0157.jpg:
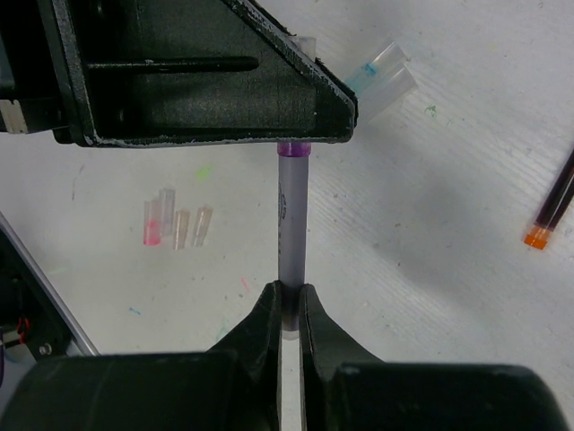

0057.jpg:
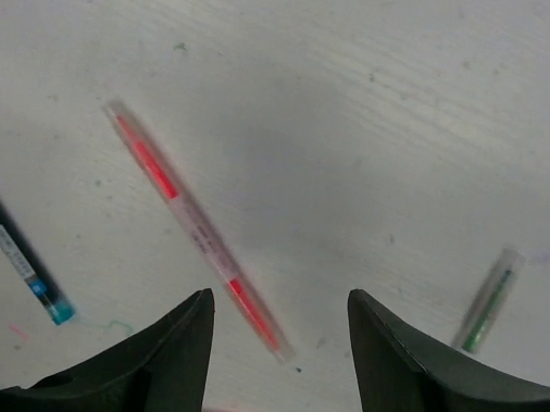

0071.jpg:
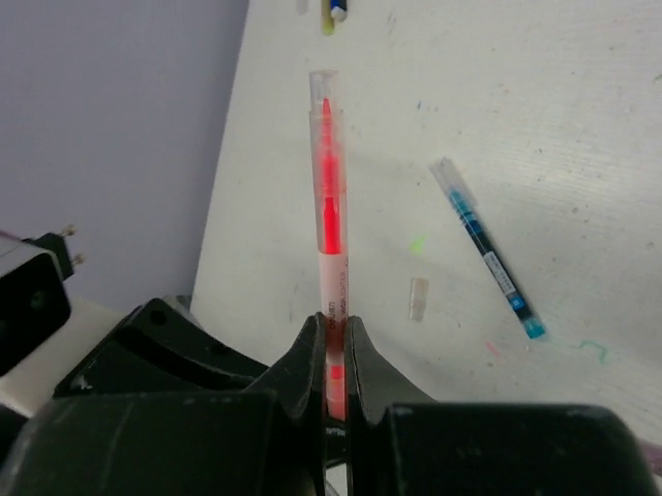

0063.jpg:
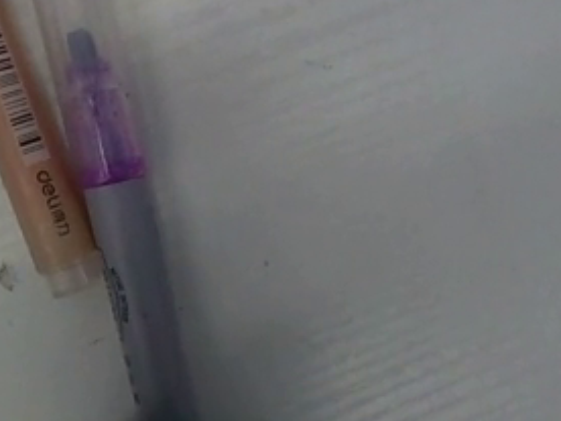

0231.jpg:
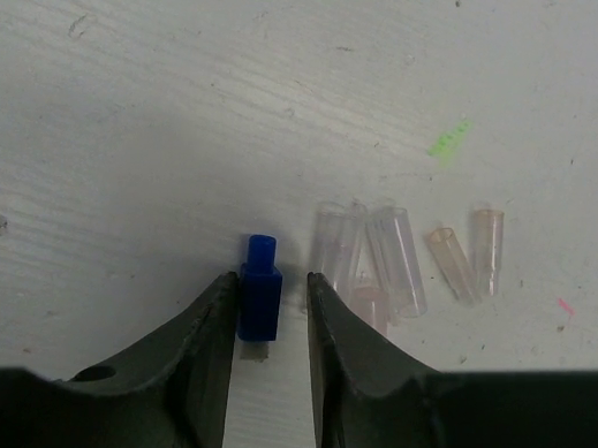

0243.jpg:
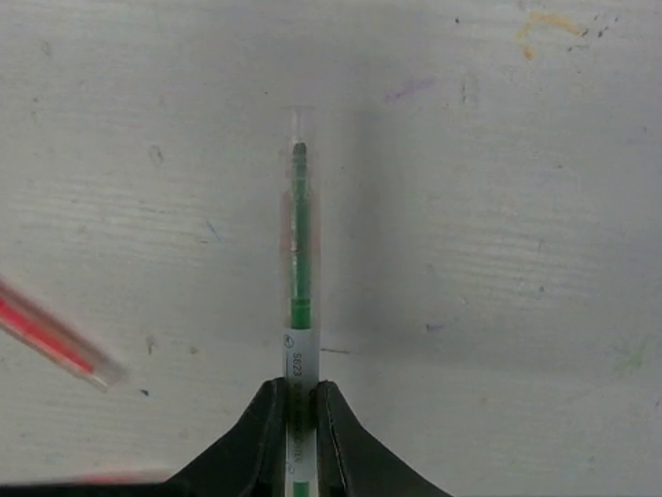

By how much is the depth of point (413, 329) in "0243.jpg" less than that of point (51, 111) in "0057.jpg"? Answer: 0.034 m
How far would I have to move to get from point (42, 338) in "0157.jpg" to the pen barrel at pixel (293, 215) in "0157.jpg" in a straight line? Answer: About 0.425 m
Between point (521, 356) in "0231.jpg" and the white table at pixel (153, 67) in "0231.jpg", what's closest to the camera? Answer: The white table at pixel (153, 67) in "0231.jpg"
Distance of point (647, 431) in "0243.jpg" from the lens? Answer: About 0.177 m
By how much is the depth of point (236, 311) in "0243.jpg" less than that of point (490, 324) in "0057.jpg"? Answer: 0.034 m
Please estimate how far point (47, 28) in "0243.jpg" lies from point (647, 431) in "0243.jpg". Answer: About 0.220 m
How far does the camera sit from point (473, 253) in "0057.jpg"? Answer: About 0.201 m
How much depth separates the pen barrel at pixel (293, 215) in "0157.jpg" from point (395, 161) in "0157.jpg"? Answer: About 0.086 m
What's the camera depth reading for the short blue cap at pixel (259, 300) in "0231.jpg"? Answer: About 0.141 m
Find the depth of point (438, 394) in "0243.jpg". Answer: About 0.178 m
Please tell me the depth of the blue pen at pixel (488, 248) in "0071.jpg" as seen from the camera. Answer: About 0.267 m
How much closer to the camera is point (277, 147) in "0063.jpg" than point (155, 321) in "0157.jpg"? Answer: 0.181 m
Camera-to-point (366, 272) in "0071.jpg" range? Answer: About 0.360 m
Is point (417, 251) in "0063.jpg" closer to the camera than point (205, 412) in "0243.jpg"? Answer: Yes
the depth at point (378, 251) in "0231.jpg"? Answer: About 0.165 m
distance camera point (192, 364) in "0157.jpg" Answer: About 0.033 m
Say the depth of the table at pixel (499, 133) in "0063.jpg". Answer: About 0.152 m
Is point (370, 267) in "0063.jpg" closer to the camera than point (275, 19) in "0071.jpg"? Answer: Yes
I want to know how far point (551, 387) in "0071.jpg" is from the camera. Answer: About 0.237 m
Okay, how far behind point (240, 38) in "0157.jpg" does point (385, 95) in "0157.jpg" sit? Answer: About 0.111 m
